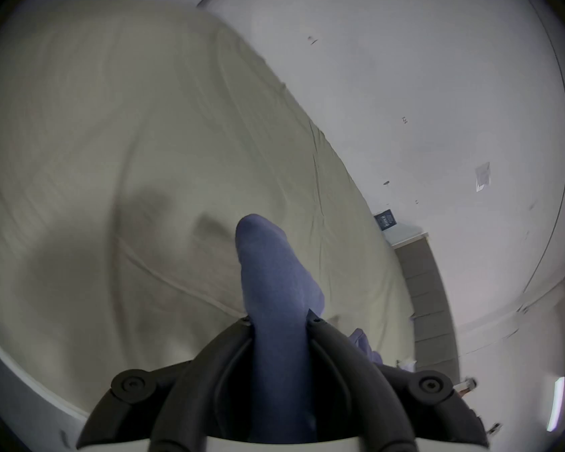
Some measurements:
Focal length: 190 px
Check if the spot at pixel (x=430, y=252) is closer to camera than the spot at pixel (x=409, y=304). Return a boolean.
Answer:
false
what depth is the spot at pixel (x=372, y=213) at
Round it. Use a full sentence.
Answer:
From the lens, the spot at pixel (x=372, y=213) is about 135 centimetres away.
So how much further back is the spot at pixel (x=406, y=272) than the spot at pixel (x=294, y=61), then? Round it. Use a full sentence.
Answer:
The difference in camera distance, the spot at pixel (x=406, y=272) minus the spot at pixel (x=294, y=61), is 43 centimetres.
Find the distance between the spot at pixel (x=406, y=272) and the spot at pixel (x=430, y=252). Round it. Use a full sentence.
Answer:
The actual distance between the spot at pixel (x=406, y=272) and the spot at pixel (x=430, y=252) is close to 25 centimetres.
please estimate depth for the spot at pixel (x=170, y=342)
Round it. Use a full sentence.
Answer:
The distance between the lens and the spot at pixel (x=170, y=342) is 14 centimetres.
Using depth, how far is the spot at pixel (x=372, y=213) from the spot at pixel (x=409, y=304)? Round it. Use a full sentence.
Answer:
The vector from the spot at pixel (x=372, y=213) to the spot at pixel (x=409, y=304) has a length of 72 centimetres.
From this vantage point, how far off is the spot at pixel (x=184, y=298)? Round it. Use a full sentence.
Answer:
Measured from the camera, the spot at pixel (x=184, y=298) is 17 centimetres away.
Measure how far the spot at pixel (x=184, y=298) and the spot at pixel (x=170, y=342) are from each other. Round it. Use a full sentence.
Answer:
The vector from the spot at pixel (x=184, y=298) to the spot at pixel (x=170, y=342) has a length of 5 centimetres.
